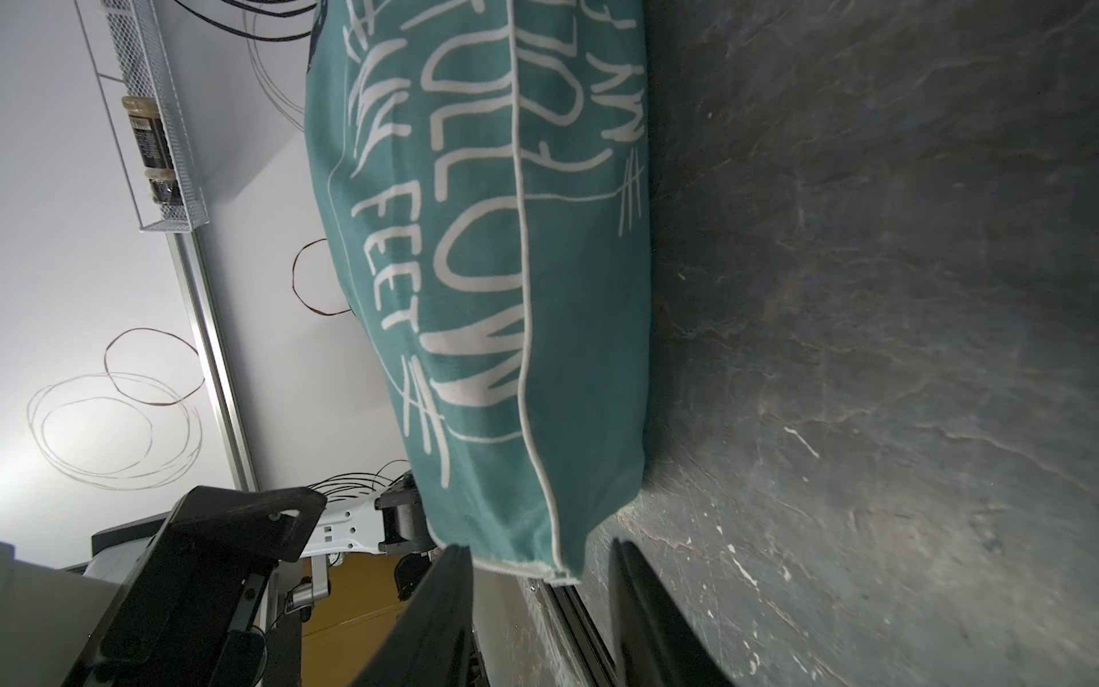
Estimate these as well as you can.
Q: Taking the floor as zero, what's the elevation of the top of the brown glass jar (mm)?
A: It reaches 367 mm.
